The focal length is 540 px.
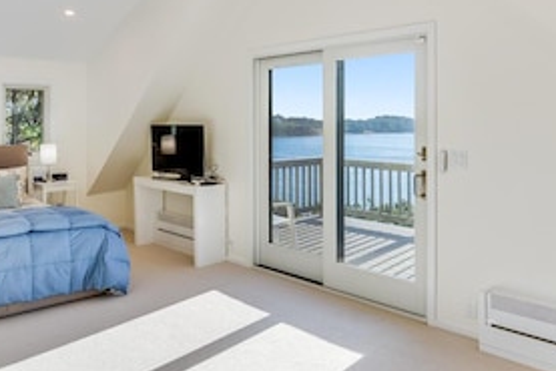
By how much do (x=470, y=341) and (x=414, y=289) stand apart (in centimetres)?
53

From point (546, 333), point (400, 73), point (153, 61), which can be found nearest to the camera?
point (546, 333)

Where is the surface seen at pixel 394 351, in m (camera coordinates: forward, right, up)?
(3.52, 0.69, -1.01)

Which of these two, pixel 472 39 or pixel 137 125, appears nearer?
pixel 472 39

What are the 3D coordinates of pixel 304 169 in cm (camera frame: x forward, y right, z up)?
(493, 21, 17)

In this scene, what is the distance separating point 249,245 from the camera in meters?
5.35

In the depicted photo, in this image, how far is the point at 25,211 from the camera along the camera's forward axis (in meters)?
4.34

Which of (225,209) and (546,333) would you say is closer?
(546,333)

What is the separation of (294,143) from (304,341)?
1.94 metres

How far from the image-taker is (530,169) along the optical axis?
3.43 m

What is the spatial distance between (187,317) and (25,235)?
135cm

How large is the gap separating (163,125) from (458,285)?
3.38 m

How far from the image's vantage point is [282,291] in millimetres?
4614

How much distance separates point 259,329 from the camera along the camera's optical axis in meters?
3.77

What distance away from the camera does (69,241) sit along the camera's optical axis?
4.09 metres

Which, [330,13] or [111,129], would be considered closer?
[330,13]

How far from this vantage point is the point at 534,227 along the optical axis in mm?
3461

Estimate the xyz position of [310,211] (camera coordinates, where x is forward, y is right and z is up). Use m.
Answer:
(4.90, 0.26, -0.21)

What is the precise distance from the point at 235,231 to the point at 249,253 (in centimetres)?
28

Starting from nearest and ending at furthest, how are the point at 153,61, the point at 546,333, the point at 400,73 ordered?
the point at 546,333 < the point at 400,73 < the point at 153,61

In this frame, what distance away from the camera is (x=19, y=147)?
592cm

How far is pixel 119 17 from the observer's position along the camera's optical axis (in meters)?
5.64

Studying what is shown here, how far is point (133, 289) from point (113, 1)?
2.95 meters
